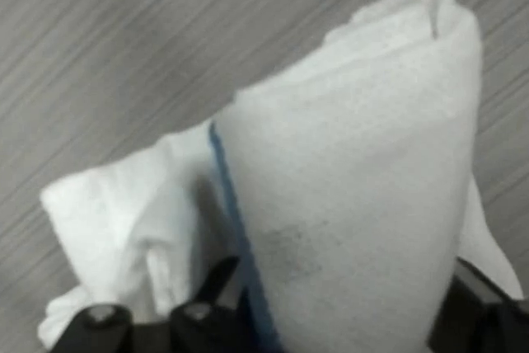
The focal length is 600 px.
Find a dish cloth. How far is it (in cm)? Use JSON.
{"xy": [316, 184], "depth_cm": 12.9}
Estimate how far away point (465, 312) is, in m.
0.15
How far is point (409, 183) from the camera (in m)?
0.13
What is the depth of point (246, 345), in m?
0.11
